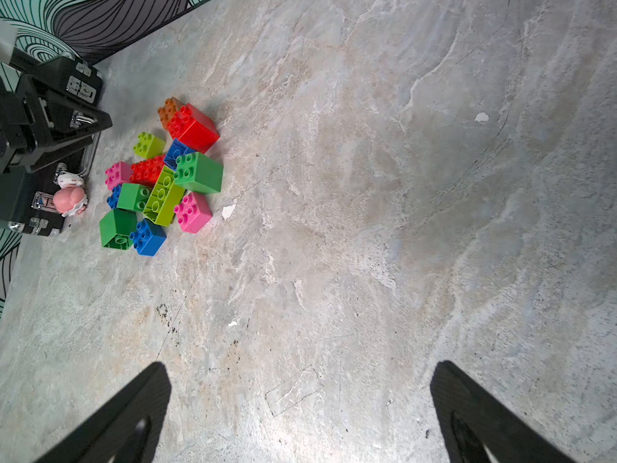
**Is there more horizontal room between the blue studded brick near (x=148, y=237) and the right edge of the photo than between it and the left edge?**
yes

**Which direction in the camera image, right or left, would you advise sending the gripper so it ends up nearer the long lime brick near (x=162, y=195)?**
left

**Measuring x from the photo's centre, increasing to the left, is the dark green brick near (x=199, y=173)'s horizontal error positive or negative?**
positive

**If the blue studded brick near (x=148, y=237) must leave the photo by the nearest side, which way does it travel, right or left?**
left

